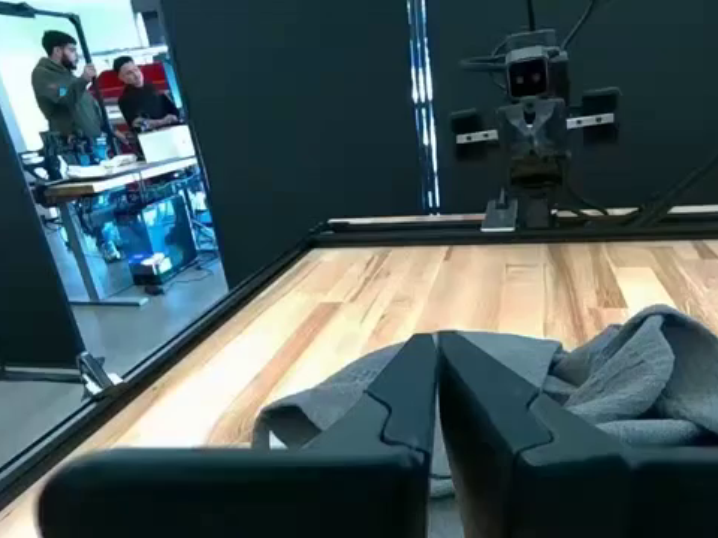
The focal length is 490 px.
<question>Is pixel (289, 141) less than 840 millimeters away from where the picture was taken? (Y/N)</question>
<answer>N.</answer>
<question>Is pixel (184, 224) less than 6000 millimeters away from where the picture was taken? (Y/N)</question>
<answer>Y.</answer>
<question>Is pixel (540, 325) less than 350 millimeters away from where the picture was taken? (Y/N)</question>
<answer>N.</answer>
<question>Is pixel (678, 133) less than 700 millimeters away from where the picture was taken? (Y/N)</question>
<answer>N.</answer>
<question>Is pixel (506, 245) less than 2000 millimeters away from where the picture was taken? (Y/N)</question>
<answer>Y.</answer>
